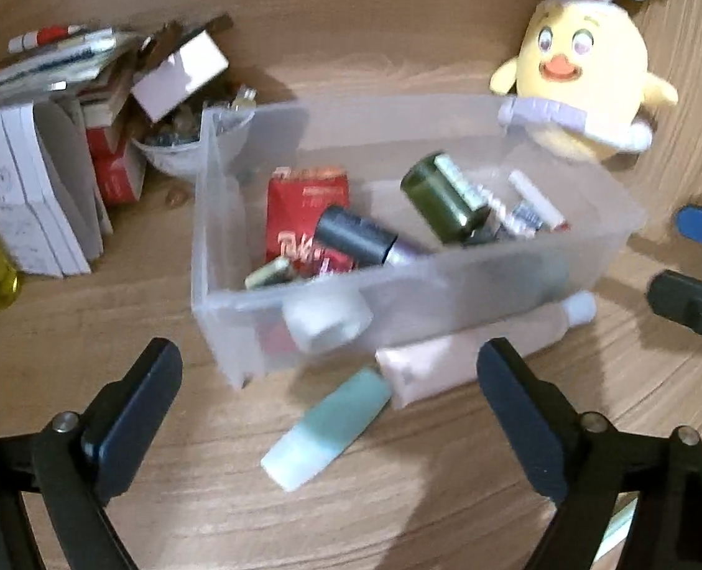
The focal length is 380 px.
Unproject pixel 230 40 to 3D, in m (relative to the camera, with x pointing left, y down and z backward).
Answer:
(0.106, -0.215, -0.276)

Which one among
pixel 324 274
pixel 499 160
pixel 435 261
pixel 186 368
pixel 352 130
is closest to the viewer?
pixel 435 261

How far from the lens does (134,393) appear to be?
0.260 feet

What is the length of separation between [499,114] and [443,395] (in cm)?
23.5

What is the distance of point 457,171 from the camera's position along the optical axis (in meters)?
0.232

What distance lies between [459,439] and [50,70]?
1.043 feet

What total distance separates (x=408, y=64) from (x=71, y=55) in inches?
12.41

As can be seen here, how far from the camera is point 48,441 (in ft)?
0.188

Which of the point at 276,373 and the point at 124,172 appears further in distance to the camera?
the point at 124,172

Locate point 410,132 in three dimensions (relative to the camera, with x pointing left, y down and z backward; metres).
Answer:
(-0.047, -0.117, -0.277)

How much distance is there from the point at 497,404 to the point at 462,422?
0.094 m

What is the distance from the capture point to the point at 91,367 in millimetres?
185

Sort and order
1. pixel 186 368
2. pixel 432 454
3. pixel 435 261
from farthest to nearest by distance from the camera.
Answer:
pixel 186 368 > pixel 432 454 > pixel 435 261

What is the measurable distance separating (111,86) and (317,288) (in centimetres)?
20.5

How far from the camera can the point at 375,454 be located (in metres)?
0.173

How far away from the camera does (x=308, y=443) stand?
0.162m

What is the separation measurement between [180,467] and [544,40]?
0.444m

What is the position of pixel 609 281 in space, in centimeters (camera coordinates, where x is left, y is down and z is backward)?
(-20.1, 0.4, -24.8)

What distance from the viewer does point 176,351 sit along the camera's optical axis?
0.345 feet

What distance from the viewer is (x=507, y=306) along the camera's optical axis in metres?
0.211

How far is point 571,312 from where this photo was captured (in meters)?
0.208

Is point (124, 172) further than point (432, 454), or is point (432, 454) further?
point (124, 172)

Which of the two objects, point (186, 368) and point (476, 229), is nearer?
point (186, 368)
